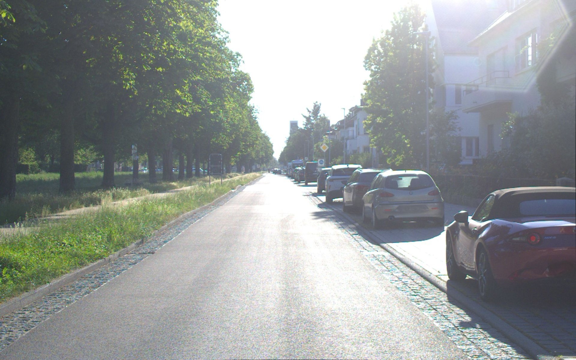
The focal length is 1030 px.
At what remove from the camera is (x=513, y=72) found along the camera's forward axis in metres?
42.9

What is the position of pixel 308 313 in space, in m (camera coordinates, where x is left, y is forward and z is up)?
(-0.23, 10.59, -1.41)

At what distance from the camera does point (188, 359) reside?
26.9 ft

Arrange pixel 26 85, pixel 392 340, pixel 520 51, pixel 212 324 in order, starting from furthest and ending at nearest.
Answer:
1. pixel 520 51
2. pixel 26 85
3. pixel 212 324
4. pixel 392 340

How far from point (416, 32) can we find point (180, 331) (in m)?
48.1

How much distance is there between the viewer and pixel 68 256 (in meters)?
16.1

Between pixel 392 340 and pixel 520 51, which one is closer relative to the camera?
pixel 392 340

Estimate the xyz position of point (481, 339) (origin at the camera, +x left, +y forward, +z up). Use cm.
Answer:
(-175, 923, -145)

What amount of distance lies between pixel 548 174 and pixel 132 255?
43.1 ft

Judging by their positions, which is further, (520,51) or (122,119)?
(122,119)

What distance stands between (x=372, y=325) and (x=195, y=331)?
1738mm

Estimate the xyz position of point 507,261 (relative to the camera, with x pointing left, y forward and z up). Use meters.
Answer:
(-2.36, 10.95, -0.90)

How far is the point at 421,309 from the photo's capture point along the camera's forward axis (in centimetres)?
1108

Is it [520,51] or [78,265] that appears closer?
[78,265]

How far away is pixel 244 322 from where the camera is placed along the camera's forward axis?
391 inches

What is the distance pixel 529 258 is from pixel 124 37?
68.4 ft

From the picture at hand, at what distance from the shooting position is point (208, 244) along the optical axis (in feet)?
67.3

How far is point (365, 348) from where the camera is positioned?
8692 millimetres

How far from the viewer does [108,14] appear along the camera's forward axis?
91.7 feet

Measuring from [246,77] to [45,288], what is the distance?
6713cm

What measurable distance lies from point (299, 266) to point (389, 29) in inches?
1694

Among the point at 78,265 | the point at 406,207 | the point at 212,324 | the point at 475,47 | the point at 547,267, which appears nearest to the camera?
the point at 212,324

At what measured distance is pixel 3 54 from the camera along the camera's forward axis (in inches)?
1043
